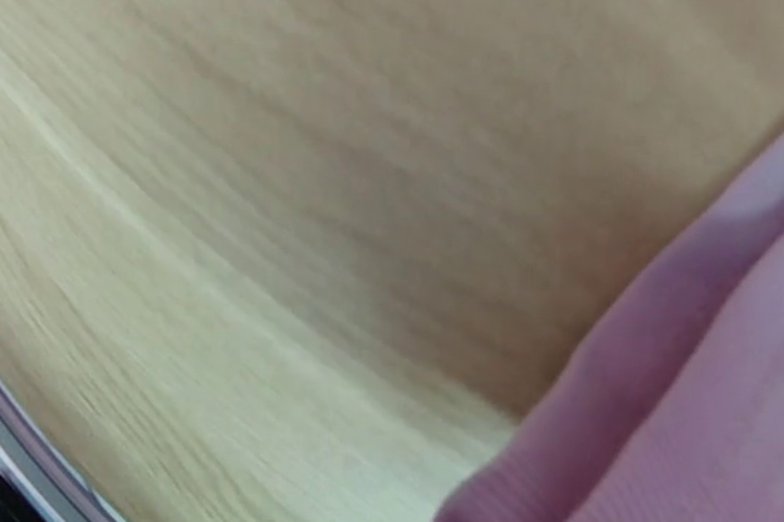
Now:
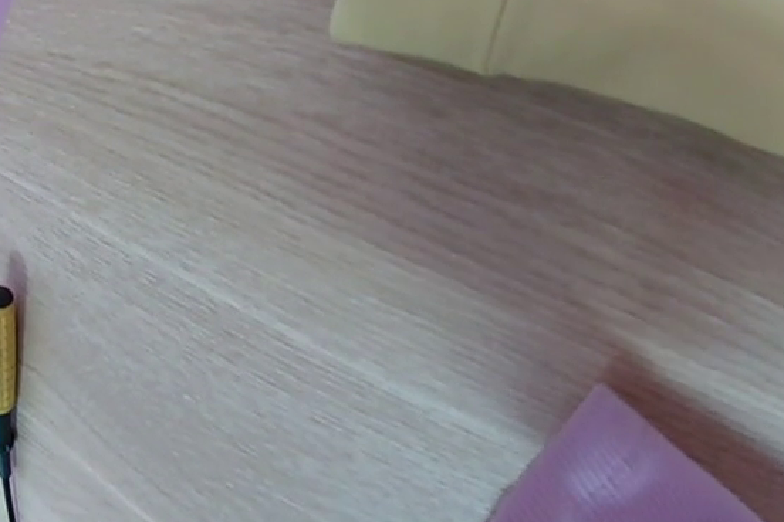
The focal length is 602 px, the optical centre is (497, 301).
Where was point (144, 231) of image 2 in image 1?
out of view
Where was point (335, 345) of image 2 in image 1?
out of view
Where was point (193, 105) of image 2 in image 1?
out of view
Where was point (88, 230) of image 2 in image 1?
out of view
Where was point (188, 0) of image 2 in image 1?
out of view
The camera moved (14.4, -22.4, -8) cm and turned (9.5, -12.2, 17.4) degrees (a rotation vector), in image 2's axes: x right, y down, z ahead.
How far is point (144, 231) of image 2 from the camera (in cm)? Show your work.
In image 1: out of view, so can't triangulate
Depth: about 16.3 cm
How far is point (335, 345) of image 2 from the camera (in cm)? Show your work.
In image 1: out of view, so can't triangulate
Depth: about 15.1 cm
